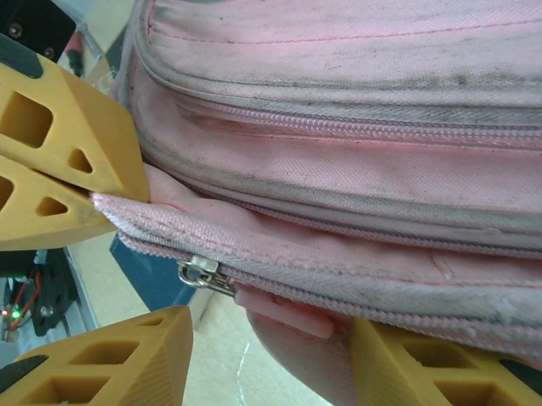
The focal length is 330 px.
Q: how far up or down should you move the gripper, in its own frame, to line up on the silver zip slider seen at (203, 276)?
A: 1.8 centimetres up.
Q: What's the lateral misalignment of the silver zip slider seen at (203, 276) relative to the jaws?
A: 1.7 centimetres left.
